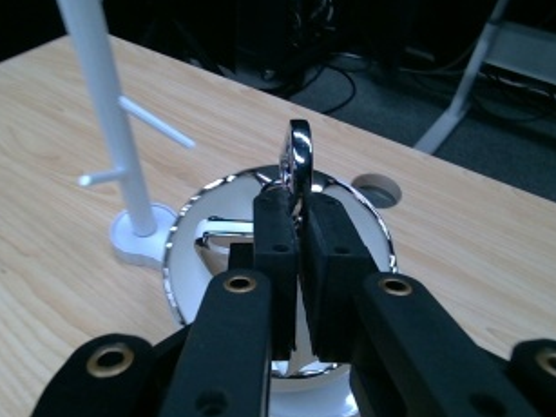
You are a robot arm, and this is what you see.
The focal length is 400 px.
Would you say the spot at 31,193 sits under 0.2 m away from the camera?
No
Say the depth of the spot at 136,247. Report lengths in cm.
The range from the camera to the spot at 136,247 is 31.7 cm.
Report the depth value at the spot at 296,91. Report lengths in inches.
The spot at 296,91 appears at a camera distance of 67.0 in.
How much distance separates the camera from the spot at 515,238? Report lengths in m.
Seen from the camera, the spot at 515,238 lies at a depth of 0.354 m.
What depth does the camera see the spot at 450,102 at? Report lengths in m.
The spot at 450,102 sits 1.666 m from the camera.
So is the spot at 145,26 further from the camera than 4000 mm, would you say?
No
